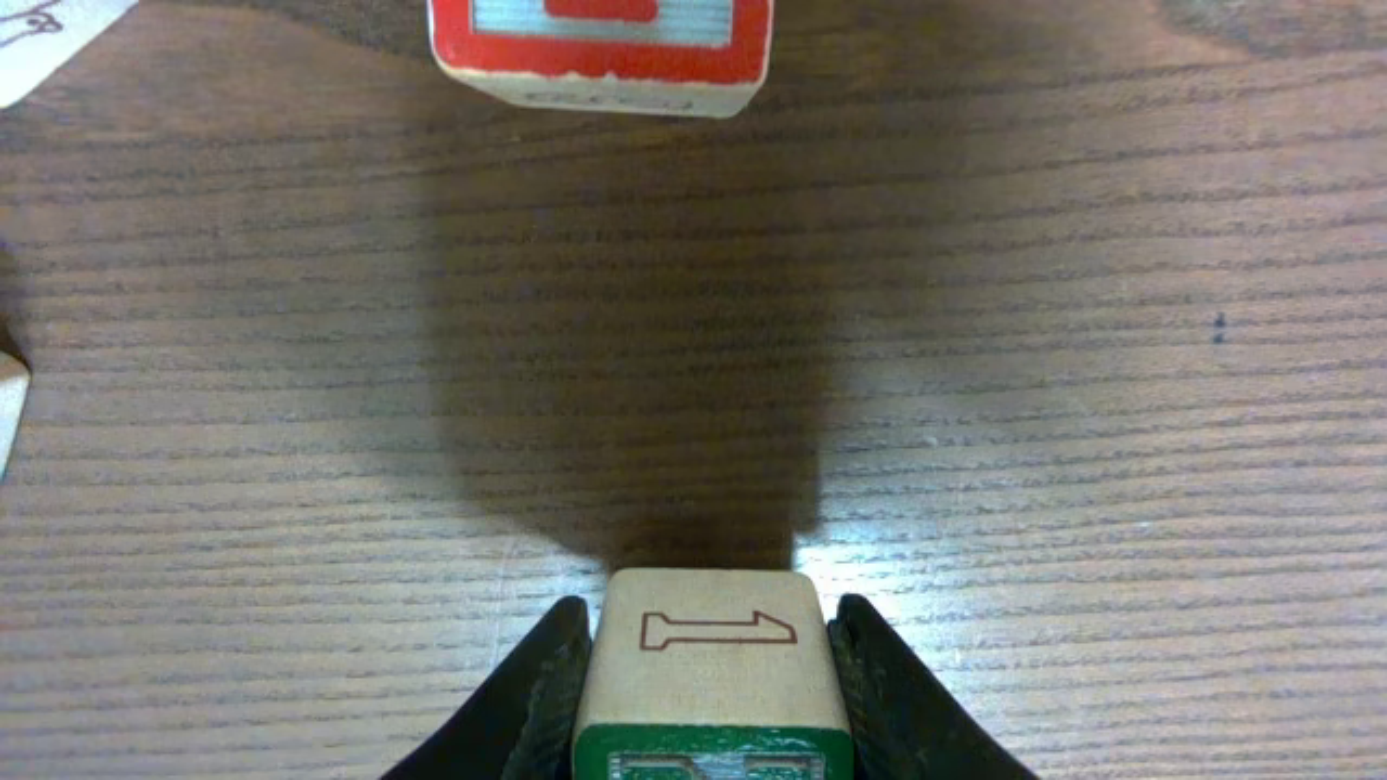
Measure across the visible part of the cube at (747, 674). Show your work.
Actual size ≈ 2.7 cm
Edges: (588, 674), (835, 674)
Size in the image = 835 - 588 = 247 px
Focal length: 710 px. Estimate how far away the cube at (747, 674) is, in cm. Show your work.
Depth = focal length · actual size / size in the image = 710 · 2.7 / 247 = 7.8 cm
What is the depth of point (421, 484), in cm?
10.5
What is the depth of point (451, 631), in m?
0.11
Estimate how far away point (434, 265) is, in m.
0.10
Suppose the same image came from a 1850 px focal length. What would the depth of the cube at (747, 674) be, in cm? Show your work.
Depth = focal length · actual size / size in the image = 1850 · 2.7 / 247 = 20.2 cm
